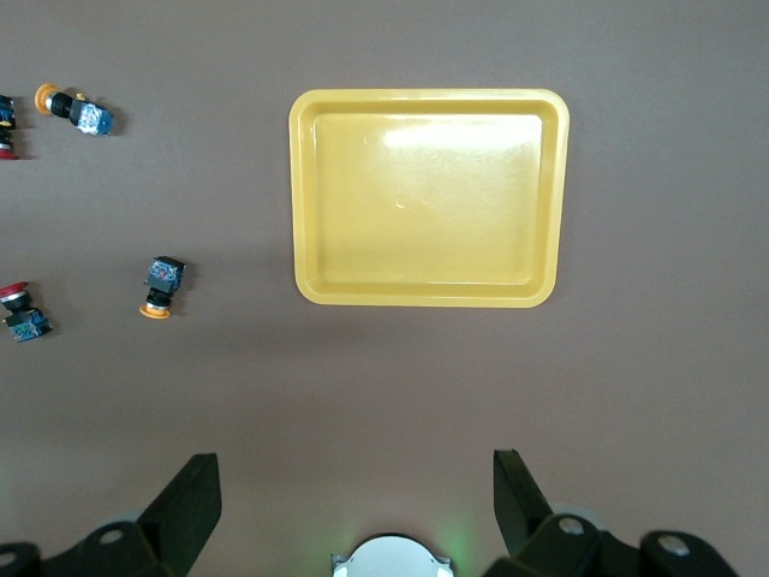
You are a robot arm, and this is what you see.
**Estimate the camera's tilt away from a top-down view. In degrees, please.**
14

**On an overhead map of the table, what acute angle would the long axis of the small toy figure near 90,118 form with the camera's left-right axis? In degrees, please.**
24

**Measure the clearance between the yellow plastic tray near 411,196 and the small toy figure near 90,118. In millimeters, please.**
234

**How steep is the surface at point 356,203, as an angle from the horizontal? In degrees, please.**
0

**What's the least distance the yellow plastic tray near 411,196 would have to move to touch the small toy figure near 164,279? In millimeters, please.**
153

